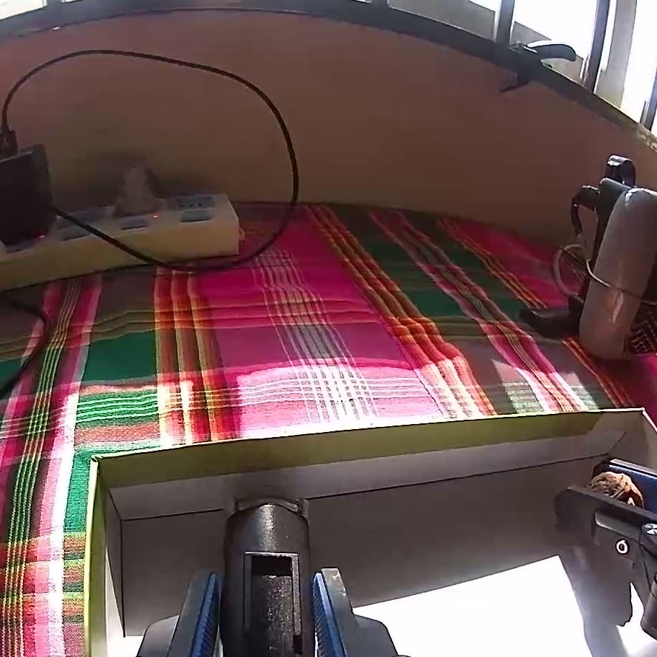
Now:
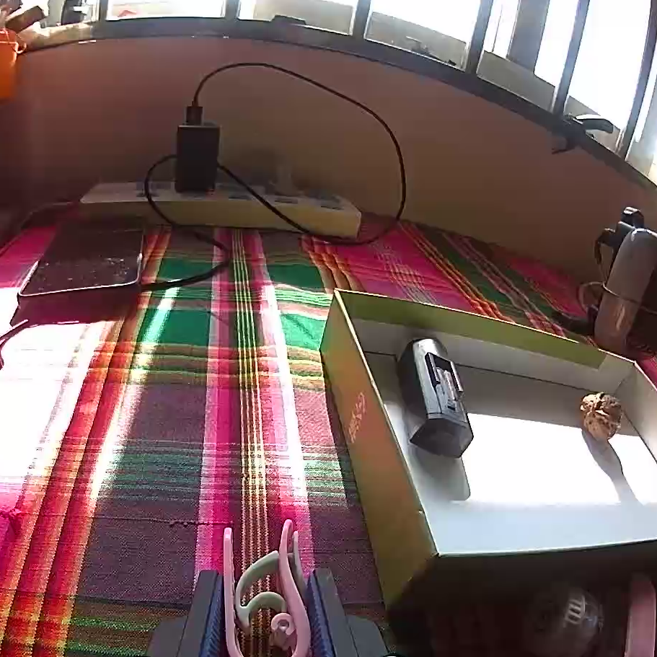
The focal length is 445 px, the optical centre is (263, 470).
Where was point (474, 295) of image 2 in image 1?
[404, 312]
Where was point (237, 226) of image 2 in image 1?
[76, 274]
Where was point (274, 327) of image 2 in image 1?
[58, 491]
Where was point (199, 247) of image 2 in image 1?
[20, 327]
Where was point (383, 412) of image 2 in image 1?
out of view
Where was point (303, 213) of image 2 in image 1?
[157, 239]
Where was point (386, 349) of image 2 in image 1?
[216, 505]
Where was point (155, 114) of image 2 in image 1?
out of view
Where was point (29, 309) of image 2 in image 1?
out of view
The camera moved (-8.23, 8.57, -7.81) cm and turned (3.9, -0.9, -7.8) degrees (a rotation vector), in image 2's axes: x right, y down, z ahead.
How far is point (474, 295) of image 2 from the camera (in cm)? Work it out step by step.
Same point in image 1: (404, 312)
Lens distortion: too large to triangulate
Depth by eye ≈ 33.5 cm
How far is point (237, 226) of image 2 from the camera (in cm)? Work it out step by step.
Same point in image 1: (76, 274)
Lens distortion: too large to triangulate
Depth by eye ≈ 35.2 cm
